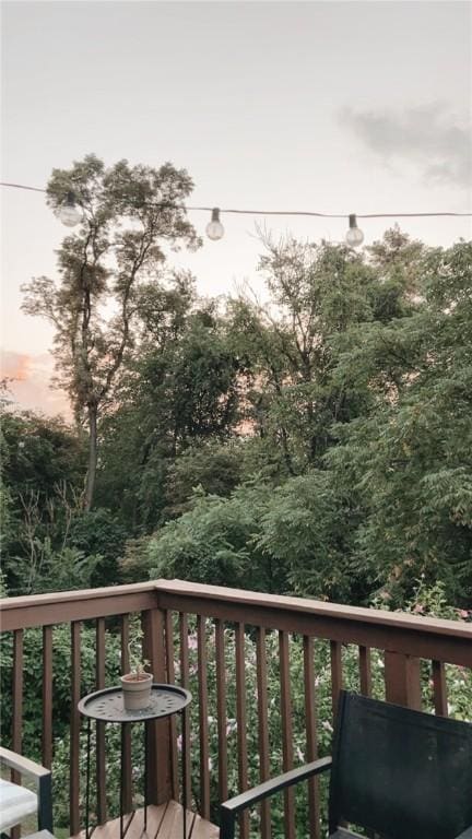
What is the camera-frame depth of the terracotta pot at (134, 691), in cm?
176.0
